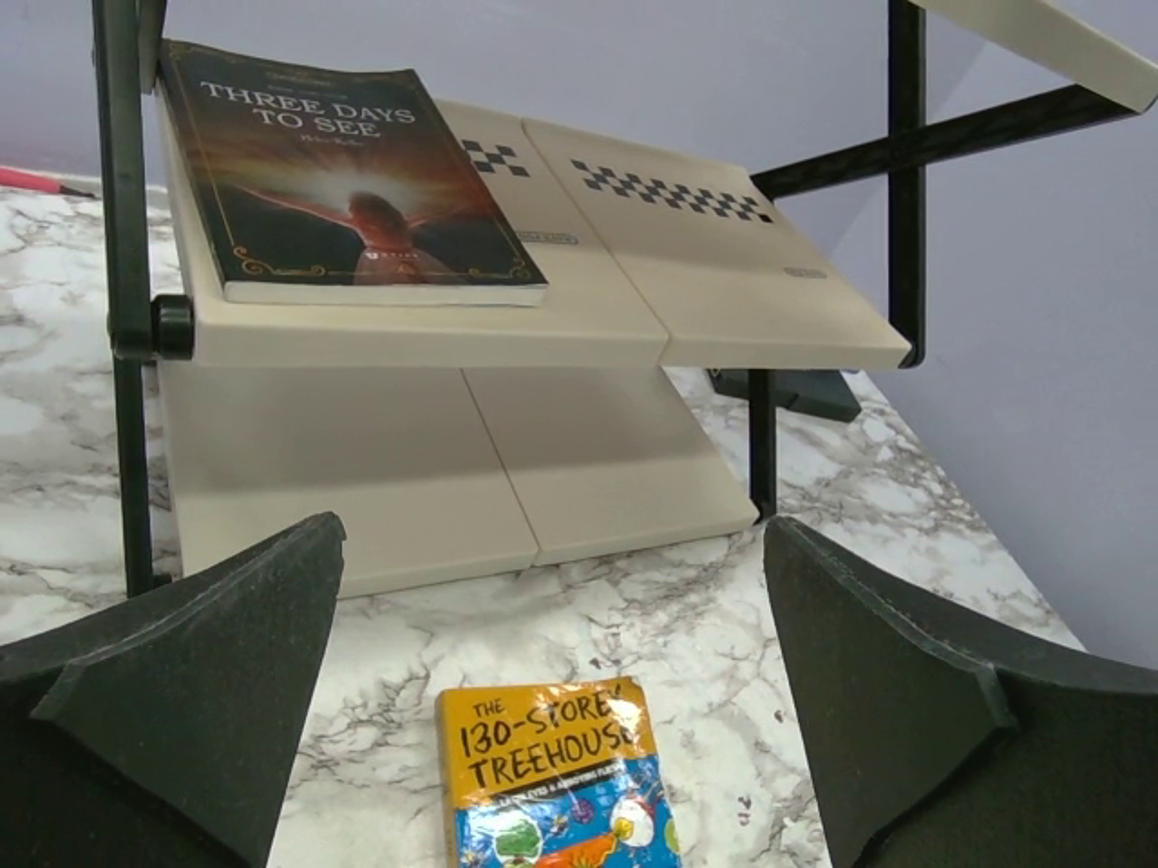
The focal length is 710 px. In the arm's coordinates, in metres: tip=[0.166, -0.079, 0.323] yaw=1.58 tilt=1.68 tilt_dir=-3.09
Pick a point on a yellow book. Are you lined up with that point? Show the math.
Yellow book: at (552, 782)
Where the gripper would land if lowered straight down: below the image
Gap right in the image ≈ 0.108 m
Gap up in the image ≈ 0.068 m
Image right, in the arm's axes = (cos(yaw), sin(yaw)) = (cos(1.58), sin(1.58)) = (-0.009, 1.000)
Image up, in the arm's axes = (-sin(yaw), cos(yaw)) = (-1.000, -0.009)
Move = gap right * image right + gap up * image up = 0.108 * (-0.009, 1.000) + 0.068 * (-1.000, -0.009) = (-0.069, 0.107) m
New position = tip + move = (0.166, -0.079) + (-0.069, 0.107) = (0.097, 0.028) m
Length of the move = sqrt((-0.069)^2 + 0.107^2) = 0.127 m
Lined up (within 0.02 m)? 0.127 >= 0.02, so no
